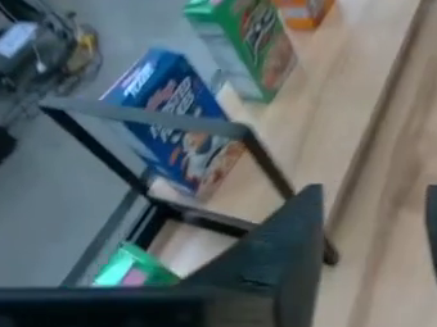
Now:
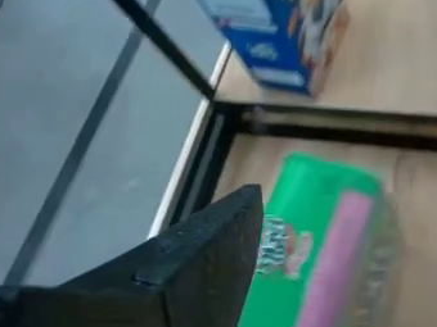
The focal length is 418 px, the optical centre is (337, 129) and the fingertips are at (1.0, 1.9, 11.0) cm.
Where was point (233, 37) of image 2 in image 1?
[146, 160]
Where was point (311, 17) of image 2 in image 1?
[196, 151]
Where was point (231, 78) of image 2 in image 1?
[157, 183]
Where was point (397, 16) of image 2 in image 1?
[276, 151]
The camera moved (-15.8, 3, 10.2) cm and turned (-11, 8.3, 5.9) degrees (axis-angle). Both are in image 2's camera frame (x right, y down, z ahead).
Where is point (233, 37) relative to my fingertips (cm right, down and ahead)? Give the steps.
Match in image 1: (146, 160)
Lens distortion: small
With the camera's turn undone = (146, 160) rotated by (11, -8.3, -5.9) degrees = (68, 103)
Parallax in x = 68 - 233 = -165 px
Pixels from centre = 68 - 337 = -269 px
Depth = (focal length × move right - pixels from centre × move ahead) / parallax = (418 × (-15.8) - (-269) × 10.2) / (-165) = (-6604.4 - (-2743.8)) / (-165) = -3860.6 / (-165) = 23.4 cm
Right of the camera = (x - centre x) × depth / focal length = (233 - 337) × 23.4 / 418 = -5.8 cm
Down from the camera = (y - centre y) × depth / focal length = (37 - 129) × 23.4 / 418 = -5.2 cm
From the fingertips = (right, down, depth) - fingertips = (-5.8, -5.2, 23.4) - (1.0, 1.9, 11.0) = (-6.8, -7.1, 12.4) cm
Between the fingers? no
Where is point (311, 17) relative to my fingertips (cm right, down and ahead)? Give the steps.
Match in image 1: (196, 151)
Lens distortion: small
With the camera's turn undone = (196, 151) rotated by (11, -8.3, -5.9) degrees = (123, 88)
Parallax in x = 123 - 311 = -188 px
Pixels from centre = 123 - 337 = -214 px
Depth = (focal length × move right - pixels from centre × move ahead) / parallax = (418 × (-15.8) - (-214) × 10.2) / (-188) = (-6604.4 - (-2182.8)) / (-188) = -4421.6 / (-188) = 23.5 cm
Right of the camera = (x - centre x) × depth / focal length = (311 - 337) × 23.5 / 418 = -1.5 cm
Down from the camera = (y - centre y) × depth / focal length = (17 - 129) × 23.5 / 418 = -6.3 cm
From the fingertips = (right, down, depth) - fingertips = (-1.5, -6.3, 23.5) - (1.0, 1.9, 11.0) = (-2.5, -8.2, 12.5) cm
Between the fingers? no
